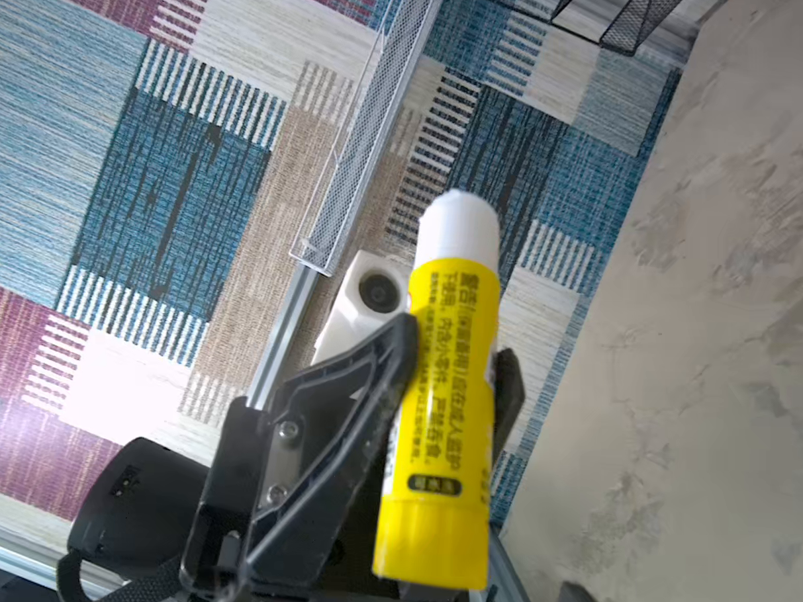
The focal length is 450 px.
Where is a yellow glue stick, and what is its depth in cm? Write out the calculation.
Position in the image: (434, 506)
Endpoints: (428, 584), (478, 197)
Apparent span = sqrt((478 - 428)**2 + (584 - 197)**2) = 390 px
Actual span ~ 8.9 cm
Depth = focal length * actual span / apparent span = 450 * 8.9 / 390 = 10.3 cm
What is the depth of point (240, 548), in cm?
14.6
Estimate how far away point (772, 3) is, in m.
0.447
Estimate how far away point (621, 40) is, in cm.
55.2
